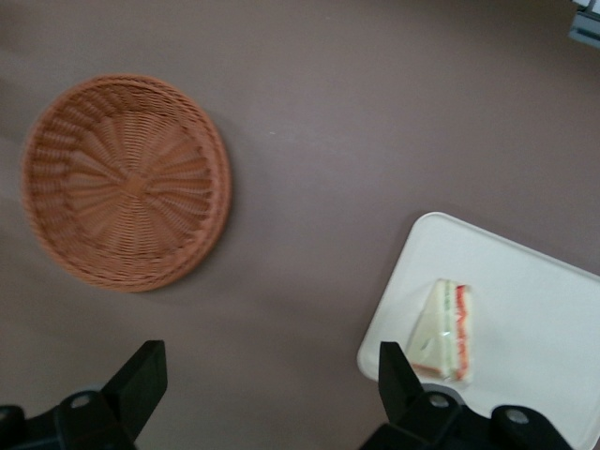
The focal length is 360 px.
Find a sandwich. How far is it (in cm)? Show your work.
Position in the image: (445, 330)
Edges: (437, 377), (440, 280)
Size in pixels = sqrt((440 - 437)**2 + (377 - 280)**2) = 97 px
Real size ~ 13.5 cm
Distance from the camera = focal length * real size / size in pixels = 360 * 13.5 / 97 = 50.1 cm
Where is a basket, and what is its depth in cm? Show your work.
Position in the image: (127, 183)
Edges: (126, 75), (126, 291)
Size in pixels = 291 - 75 = 216 px
Real size ~ 28.9 cm
Distance from the camera = focal length * real size / size in pixels = 360 * 28.9 / 216 = 48.2 cm
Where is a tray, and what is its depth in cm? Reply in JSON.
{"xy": [534, 310], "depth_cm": 53.1}
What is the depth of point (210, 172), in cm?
50.7
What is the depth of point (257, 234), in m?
0.54
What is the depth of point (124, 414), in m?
0.11
